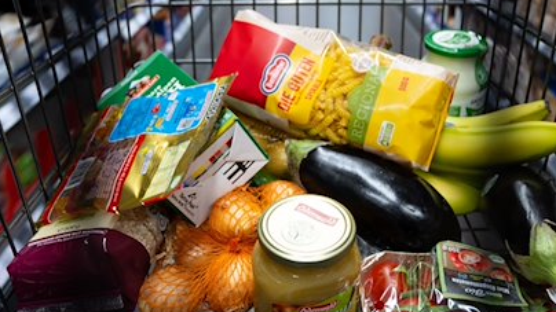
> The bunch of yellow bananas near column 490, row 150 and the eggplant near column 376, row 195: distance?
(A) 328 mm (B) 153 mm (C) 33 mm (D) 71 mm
(B)
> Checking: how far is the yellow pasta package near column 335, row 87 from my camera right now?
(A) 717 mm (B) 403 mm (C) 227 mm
(A)
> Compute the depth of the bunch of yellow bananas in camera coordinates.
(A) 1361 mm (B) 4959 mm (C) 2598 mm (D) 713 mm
(D)
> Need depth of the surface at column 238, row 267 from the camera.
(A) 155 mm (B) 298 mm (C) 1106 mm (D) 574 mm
(D)
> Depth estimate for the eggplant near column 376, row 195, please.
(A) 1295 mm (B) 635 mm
(B)
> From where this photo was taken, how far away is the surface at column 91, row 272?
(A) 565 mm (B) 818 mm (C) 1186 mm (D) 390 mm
(A)
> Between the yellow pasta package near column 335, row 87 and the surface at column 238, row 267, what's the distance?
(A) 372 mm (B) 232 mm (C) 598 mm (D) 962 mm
(B)
